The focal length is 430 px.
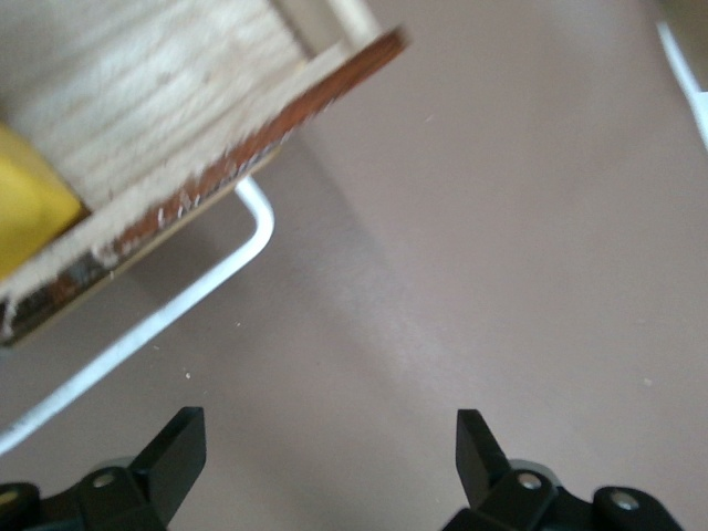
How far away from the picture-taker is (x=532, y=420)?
1.478ft

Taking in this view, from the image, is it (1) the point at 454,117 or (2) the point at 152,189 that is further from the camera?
(1) the point at 454,117

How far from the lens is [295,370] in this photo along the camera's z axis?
1.200ft

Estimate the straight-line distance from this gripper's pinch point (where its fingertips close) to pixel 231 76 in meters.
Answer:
0.18

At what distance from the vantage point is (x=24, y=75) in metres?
0.20

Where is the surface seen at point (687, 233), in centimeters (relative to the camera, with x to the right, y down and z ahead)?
(37.9, -4.2, 48.8)

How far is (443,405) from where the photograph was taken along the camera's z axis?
0.41 metres

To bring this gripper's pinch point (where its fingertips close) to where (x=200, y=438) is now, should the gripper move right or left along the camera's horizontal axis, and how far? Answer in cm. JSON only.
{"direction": "left", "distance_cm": 4.4}

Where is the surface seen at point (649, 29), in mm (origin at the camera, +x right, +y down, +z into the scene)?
(300, -247, 437)

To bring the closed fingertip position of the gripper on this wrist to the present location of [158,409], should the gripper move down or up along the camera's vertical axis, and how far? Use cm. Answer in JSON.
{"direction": "down", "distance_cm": 4.8}

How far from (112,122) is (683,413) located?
655 millimetres

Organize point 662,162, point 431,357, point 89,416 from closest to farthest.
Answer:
point 89,416 < point 431,357 < point 662,162

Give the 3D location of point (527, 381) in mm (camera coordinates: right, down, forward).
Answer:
(176, 115, 442)

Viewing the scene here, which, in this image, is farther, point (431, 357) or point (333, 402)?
point (431, 357)

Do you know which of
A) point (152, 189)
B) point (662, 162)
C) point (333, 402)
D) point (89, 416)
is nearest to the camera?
point (152, 189)

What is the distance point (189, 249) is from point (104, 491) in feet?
0.82

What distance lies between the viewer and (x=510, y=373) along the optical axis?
0.43 m

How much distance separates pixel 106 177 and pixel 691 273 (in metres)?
0.59

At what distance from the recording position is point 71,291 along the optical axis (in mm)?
153

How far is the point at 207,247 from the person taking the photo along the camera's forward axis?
1.092 feet

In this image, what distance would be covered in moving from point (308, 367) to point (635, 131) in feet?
1.36

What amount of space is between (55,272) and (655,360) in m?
0.58

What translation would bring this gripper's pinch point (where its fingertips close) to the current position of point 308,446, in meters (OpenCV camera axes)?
(-0.033, 0.093, 0.213)

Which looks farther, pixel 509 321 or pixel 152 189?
pixel 509 321

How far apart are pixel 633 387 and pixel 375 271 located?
350mm

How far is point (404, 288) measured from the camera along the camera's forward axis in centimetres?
38.8

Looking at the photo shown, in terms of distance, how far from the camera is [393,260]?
38.1 centimetres
